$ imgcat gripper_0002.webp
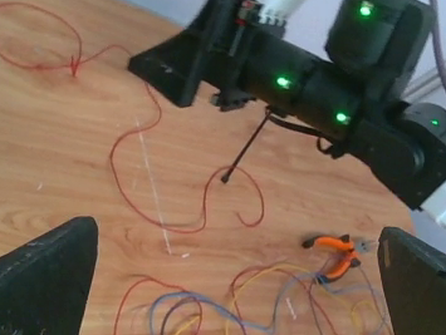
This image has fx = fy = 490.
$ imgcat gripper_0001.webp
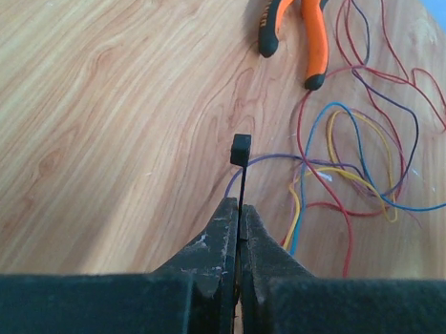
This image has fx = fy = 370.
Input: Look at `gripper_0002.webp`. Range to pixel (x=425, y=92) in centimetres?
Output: The camera is 98.6 cm from pixel (x=425, y=92).
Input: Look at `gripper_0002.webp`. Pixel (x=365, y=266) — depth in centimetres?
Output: Close to 72.9 cm.
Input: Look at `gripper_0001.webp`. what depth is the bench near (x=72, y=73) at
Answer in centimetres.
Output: Somewhere near 18.1 cm.
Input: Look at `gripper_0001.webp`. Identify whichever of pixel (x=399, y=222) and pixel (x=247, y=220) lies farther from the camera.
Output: It would be pixel (x=399, y=222).
